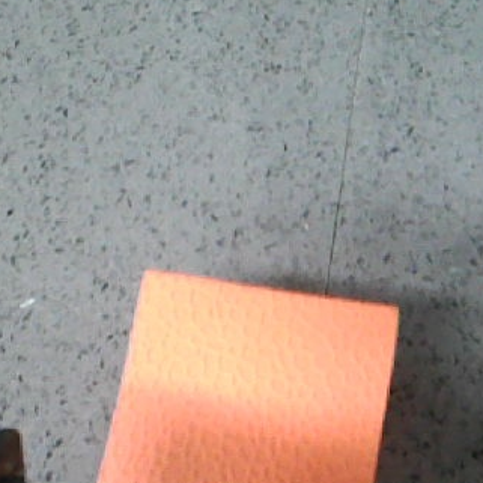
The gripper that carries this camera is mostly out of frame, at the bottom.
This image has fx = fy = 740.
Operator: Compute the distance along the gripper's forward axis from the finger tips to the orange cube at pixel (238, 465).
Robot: 4cm
